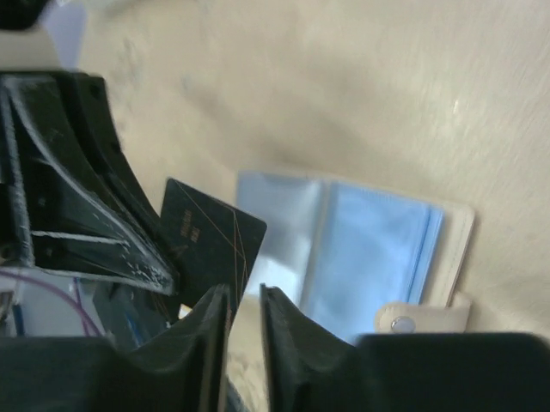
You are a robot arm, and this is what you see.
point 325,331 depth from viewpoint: 3.6 inches
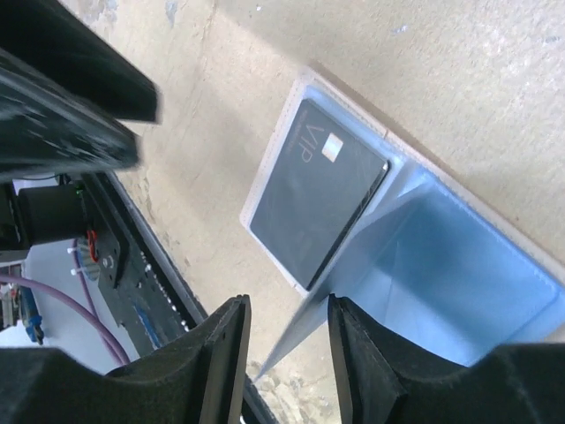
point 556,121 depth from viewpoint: 4.7 inches
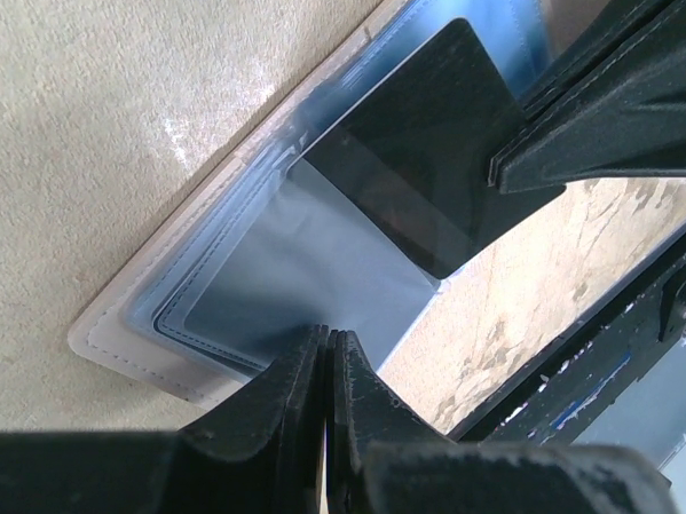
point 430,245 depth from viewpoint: 6.3 inches
